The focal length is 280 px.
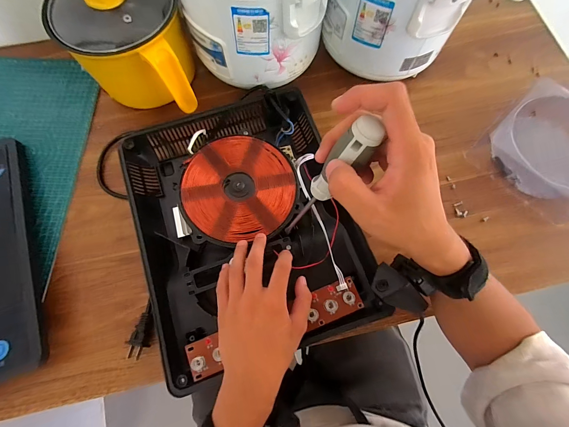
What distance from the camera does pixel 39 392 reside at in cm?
35.4

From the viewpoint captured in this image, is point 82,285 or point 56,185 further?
point 56,185

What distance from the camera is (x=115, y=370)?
365 millimetres

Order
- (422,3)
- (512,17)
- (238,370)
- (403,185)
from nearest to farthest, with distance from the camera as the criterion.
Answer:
(403,185) → (238,370) → (422,3) → (512,17)

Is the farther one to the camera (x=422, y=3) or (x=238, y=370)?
(x=422, y=3)

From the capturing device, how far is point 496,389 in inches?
11.07

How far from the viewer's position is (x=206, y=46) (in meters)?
0.40

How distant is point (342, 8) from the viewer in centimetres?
39.8

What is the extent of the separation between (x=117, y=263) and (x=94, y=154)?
17.9 centimetres

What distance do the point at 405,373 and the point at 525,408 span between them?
0.26 meters

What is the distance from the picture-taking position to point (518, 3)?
57.0cm

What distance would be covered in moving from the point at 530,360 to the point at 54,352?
1.791 feet

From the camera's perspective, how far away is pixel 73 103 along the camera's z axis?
1.577 feet

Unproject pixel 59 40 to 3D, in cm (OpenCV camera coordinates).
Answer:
(-28.6, -21.9, 35.9)

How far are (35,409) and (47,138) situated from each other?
39.4cm

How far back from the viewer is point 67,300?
39.3 cm

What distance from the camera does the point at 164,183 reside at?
428mm

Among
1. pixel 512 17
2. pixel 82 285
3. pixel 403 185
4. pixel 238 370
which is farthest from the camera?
pixel 512 17

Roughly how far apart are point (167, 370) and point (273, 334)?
0.14m

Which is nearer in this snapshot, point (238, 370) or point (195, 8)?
point (238, 370)

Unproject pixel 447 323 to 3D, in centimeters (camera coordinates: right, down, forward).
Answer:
(18.4, 12.4, 31.9)

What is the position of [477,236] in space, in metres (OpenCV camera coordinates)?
(0.283, 0.033, 0.414)

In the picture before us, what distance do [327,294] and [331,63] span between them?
0.39 m
